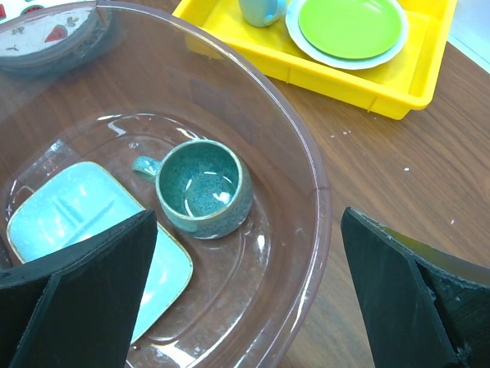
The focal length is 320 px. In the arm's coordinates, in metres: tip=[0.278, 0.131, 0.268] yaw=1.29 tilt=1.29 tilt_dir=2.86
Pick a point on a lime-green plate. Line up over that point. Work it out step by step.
Lime-green plate: at (349, 22)
Where the gripper would land: (250, 279)
Gap right in the picture ≈ 0.148 m
Gap up in the picture ≈ 0.366 m
Picture right, in the arm's axes = (cos(yaw), sin(yaw)) = (cos(1.29), sin(1.29)) = (0.277, 0.961)
Picture up, in the arm's axes = (-sin(yaw), cos(yaw)) = (-0.961, 0.277)
Move = gap right × picture right + gap up × picture up = 0.148 × (0.277, 0.961) + 0.366 × (-0.961, 0.277) = (-0.311, 0.244) m
Target = tip + move = (0.278, 0.131) + (-0.311, 0.244) = (-0.033, 0.375) m
Length of the move = √((-0.311)² + 0.244²) = 0.395 m
Already lined up (within 0.02 m)? 0.395 ≥ 0.02, so no
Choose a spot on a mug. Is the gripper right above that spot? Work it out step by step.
Mug: at (201, 180)
Where the gripper would land: (250, 279)
Gap right in the picture ≈ -0.060 m
Gap up in the picture ≈ 0.116 m
Picture right, in the arm's axes = (cos(yaw), sin(yaw)) = (cos(1.29), sin(1.29)) = (0.277, 0.961)
Picture up, in the arm's axes = (-sin(yaw), cos(yaw)) = (-0.961, 0.277)
Move = gap right × picture right + gap up × picture up = -0.060 × (0.277, 0.961) + 0.116 × (-0.961, 0.277) = (-0.128, -0.026) m
Target = tip + move = (0.278, 0.131) + (-0.128, -0.026) = (0.150, 0.105) m
Length of the move = √((-0.128)² + (-0.026)²) = 0.131 m
Lined up (within 0.02 m)? 0.131 ≥ 0.02, so no
